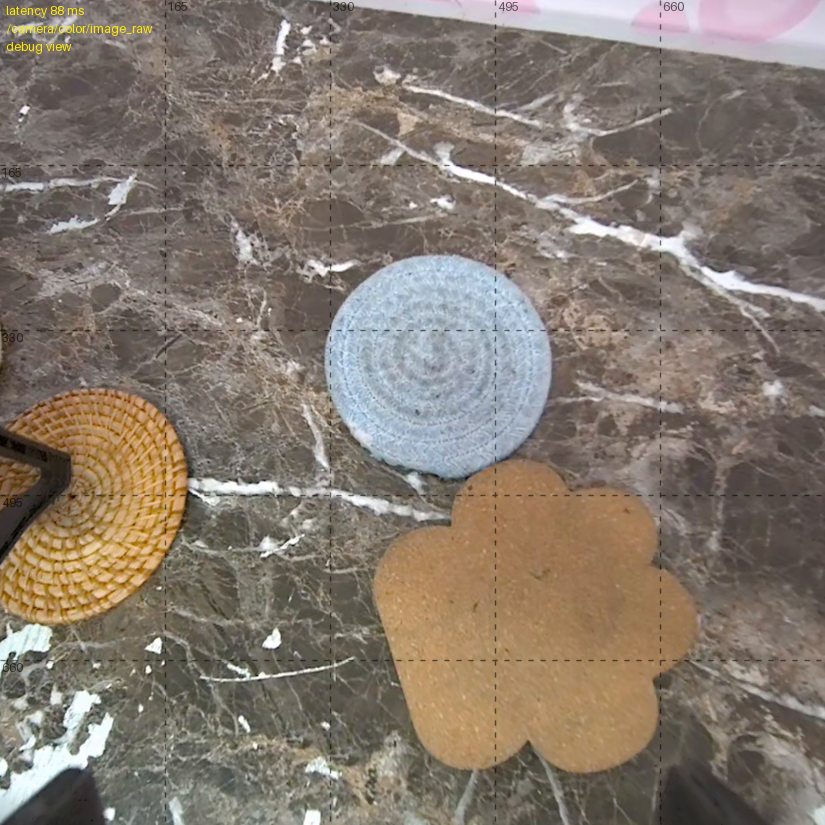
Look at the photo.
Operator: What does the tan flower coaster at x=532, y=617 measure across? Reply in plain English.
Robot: Looks like 11.7 cm.
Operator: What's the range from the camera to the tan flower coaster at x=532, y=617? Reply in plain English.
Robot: It's about 23.4 cm away.
